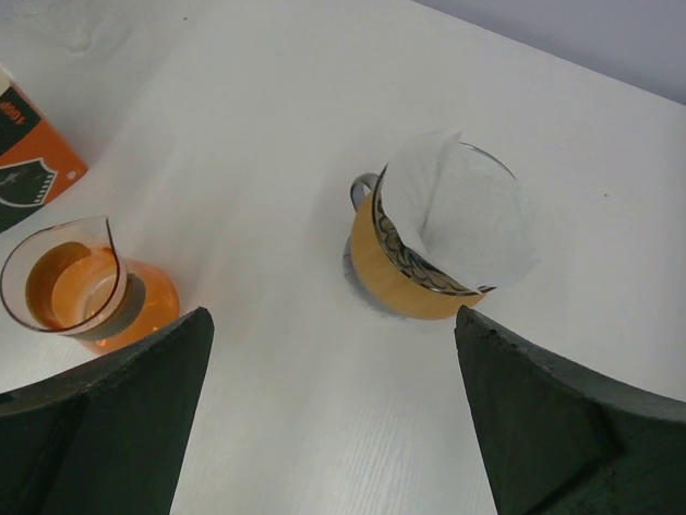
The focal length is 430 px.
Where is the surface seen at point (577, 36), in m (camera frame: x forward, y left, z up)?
(0.529, -0.294, 0.277)

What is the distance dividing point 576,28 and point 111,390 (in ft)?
2.072

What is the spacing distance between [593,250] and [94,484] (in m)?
0.513

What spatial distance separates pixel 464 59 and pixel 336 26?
16.3 cm

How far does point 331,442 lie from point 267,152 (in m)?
0.297

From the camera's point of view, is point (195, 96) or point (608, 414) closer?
point (608, 414)

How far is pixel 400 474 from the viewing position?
377mm

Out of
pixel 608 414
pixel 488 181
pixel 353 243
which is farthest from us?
pixel 353 243

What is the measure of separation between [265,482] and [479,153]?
31.6cm

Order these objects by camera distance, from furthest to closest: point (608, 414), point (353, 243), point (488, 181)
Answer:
point (353, 243) → point (488, 181) → point (608, 414)

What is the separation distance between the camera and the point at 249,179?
0.446 m

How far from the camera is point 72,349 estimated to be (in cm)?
37.6

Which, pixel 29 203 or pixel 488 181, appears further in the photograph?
pixel 29 203

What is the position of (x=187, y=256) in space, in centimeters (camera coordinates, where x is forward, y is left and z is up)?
(41.4, 15.1, 0.0)

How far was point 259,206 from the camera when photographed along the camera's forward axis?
438 millimetres

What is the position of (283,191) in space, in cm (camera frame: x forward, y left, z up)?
(44.6, 6.2, 6.9)

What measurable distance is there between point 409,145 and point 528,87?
344 mm

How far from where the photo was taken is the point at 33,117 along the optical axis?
33.5 centimetres

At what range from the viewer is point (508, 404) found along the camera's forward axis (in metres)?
0.103

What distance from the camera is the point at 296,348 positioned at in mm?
400

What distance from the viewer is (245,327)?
1.313ft

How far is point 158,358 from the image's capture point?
0.103 m
